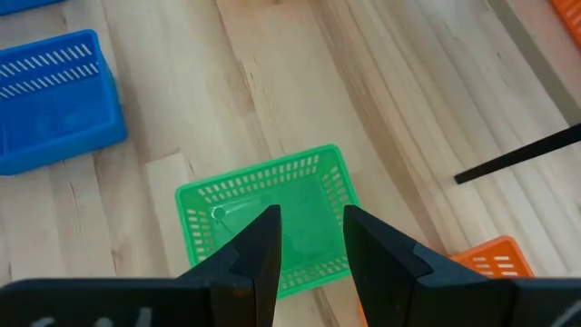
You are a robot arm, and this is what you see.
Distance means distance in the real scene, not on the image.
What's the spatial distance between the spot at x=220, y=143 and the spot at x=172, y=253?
12.4 cm

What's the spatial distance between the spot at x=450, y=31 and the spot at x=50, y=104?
50.1 cm

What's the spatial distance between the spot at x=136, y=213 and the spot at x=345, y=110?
25.7 cm

